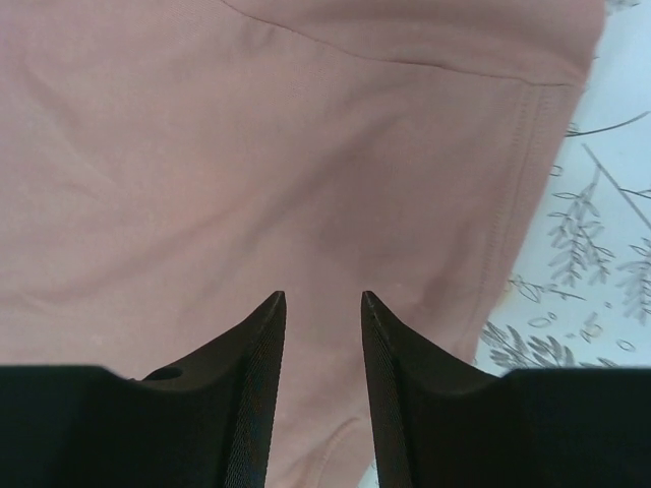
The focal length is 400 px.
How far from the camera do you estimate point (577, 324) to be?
0.18 meters

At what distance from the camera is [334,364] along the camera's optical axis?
21.1 centimetres

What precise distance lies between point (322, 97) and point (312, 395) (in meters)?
0.16

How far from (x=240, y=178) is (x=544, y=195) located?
12.7cm

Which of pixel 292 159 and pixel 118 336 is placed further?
pixel 118 336

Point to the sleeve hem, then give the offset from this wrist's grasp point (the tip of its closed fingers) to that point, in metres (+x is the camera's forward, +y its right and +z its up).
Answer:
(514, 194), offset (0.009, 0.076, 0.041)

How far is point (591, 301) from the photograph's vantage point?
174 millimetres

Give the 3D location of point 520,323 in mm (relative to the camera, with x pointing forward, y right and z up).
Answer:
(184, 90, -35)

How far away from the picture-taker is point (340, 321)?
20.0 cm

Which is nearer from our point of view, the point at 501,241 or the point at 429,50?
the point at 429,50

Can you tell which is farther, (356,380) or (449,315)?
(356,380)

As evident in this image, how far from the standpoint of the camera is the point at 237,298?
0.20 meters

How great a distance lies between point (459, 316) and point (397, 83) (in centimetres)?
10.7

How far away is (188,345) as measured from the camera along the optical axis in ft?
0.73

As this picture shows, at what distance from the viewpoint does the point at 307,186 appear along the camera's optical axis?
6.81 inches

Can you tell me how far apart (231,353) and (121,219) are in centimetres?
14.1

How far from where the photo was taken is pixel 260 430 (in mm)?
92

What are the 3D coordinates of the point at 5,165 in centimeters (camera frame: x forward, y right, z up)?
(19.5, -15.8, 4.1)
